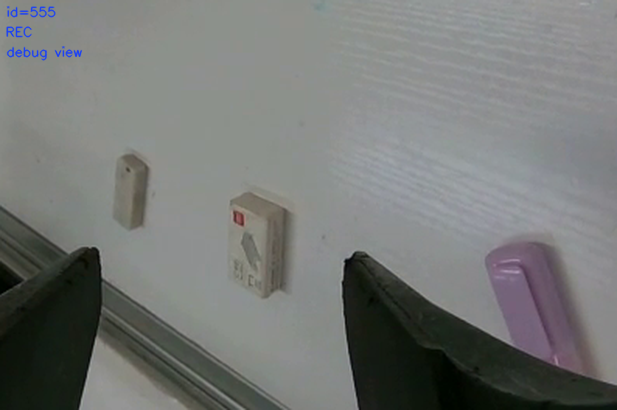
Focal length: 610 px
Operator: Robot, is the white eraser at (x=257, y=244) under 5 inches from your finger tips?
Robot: No
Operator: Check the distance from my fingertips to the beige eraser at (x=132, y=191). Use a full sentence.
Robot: The beige eraser at (x=132, y=191) sits 11.3 inches from the gripper's fingertips.
